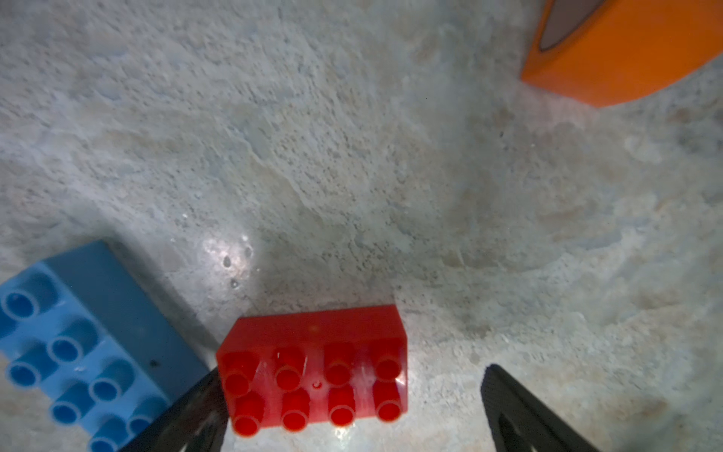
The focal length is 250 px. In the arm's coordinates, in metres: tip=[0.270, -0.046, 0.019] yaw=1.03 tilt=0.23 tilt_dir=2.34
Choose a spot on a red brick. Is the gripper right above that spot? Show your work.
Red brick: pixel (313, 367)
Spot straight below the gripper: (357, 374)
Error right in the image ≈ -0.015 m
Error up in the image ≈ 0.009 m
Image right, in the arm's axes = (cos(yaw), sin(yaw)) = (cos(1.03), sin(1.03)) = (0.515, 0.857)
Image up, in the arm's axes = (-sin(yaw), cos(yaw)) = (-0.857, 0.515)
Move = error right * image right + error up * image up = -0.015 * (0.515, 0.857) + 0.009 * (-0.857, 0.515) = (-0.015, -0.008) m
Target = tip + move = (0.270, -0.046) + (-0.015, -0.008) = (0.255, -0.054) m
Length of the move = sqrt((-0.015)^2 + (-0.008)^2) = 0.017 m
Lined up (within 0.02 m)? 0.017 < 0.02, so yes
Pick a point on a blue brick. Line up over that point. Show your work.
Blue brick: pixel (90, 352)
Spot straight below the gripper: (357, 374)
Error right in the image ≈ -0.086 m
Error up in the image ≈ 0.017 m
Image right, in the arm's axes = (cos(yaw), sin(yaw)) = (cos(1.03), sin(1.03)) = (0.515, 0.857)
Image up, in the arm's axes = (-sin(yaw), cos(yaw)) = (-0.857, 0.515)
Move = error right * image right + error up * image up = -0.086 * (0.515, 0.857) + 0.017 * (-0.857, 0.515) = (-0.059, -0.065) m
Target = tip + move = (0.270, -0.046) + (-0.059, -0.065) = (0.211, -0.111) m
Length of the move = sqrt((-0.059)^2 + (-0.065)^2) = 0.088 m
Already lined up (within 0.02 m)? 0.088 >= 0.02, so no
